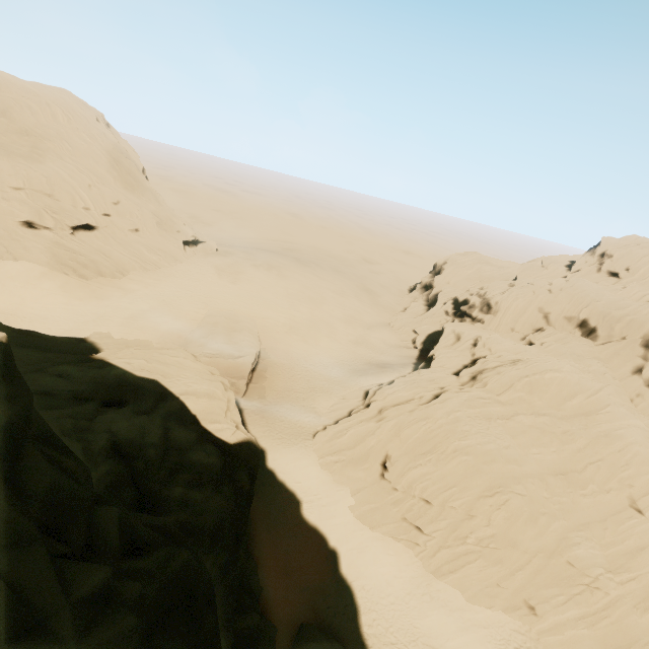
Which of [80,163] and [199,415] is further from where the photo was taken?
[80,163]

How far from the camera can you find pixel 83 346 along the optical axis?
2445 centimetres

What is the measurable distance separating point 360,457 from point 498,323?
31541 millimetres

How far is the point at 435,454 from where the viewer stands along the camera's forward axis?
26312 millimetres

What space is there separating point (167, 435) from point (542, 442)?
2934 centimetres

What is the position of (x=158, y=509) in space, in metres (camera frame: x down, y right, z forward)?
(9.29, -8.33, 16.30)

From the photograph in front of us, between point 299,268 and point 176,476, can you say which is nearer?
point 176,476

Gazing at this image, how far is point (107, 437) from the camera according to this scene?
16.2 metres

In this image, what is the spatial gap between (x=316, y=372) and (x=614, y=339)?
3783 centimetres

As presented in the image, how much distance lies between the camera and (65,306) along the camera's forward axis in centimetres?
3781

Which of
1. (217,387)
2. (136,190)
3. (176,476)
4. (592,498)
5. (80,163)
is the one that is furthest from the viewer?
(136,190)

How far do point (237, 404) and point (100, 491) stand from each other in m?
20.8

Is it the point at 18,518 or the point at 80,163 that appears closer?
the point at 18,518

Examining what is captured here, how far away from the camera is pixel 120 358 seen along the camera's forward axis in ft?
68.5

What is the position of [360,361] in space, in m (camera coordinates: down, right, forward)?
(5.46, 5.31, 47.88)

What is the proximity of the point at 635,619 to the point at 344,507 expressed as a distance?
73.6 ft

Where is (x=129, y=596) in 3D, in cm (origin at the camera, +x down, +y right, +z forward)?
(373, -267, 445)

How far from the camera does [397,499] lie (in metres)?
26.9

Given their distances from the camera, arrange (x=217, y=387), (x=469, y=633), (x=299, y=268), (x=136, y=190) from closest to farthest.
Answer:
(x=217, y=387), (x=469, y=633), (x=136, y=190), (x=299, y=268)

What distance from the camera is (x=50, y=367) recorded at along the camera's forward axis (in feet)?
63.6

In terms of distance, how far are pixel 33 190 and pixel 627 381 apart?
7264 centimetres

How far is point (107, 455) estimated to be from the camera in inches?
615

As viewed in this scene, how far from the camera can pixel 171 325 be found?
40250 millimetres
